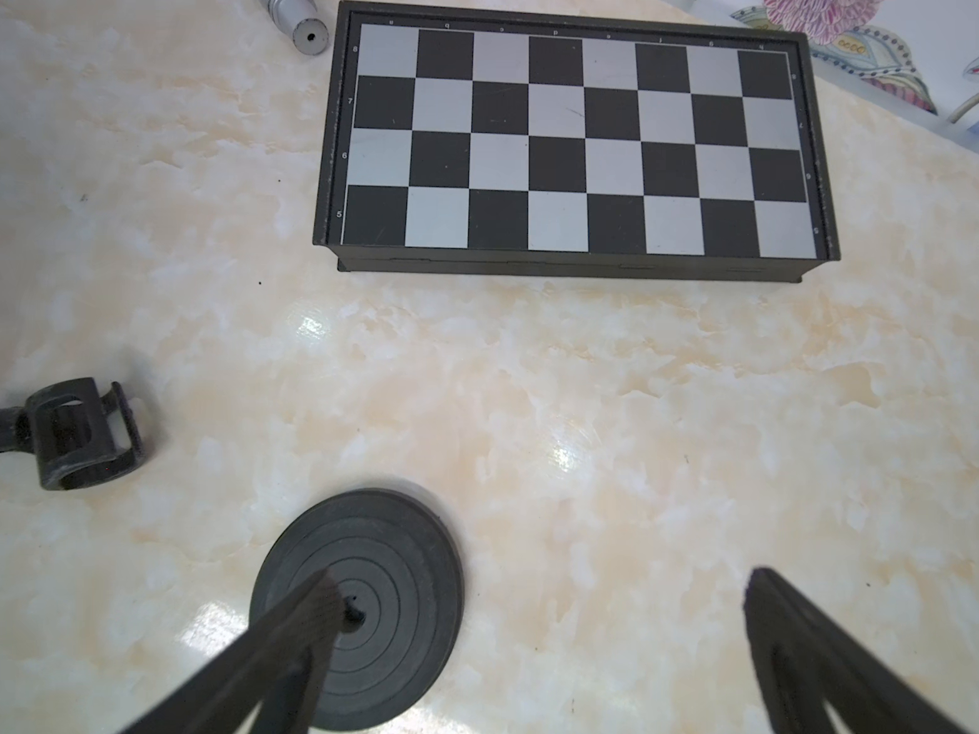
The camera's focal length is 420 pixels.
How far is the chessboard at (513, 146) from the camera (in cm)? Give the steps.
Actual size ~ 31.6 cm
Opposite edges: (326, 134), (824, 168)
Size in the image = sqrt((824 - 326)**2 + (168 - 134)**2) = 499 px
Depth = focal length * actual size / size in the image = 420 * 31.6 / 499 = 26.6 cm
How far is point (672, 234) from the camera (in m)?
0.261
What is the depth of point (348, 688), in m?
0.225
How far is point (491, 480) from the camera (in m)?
0.265
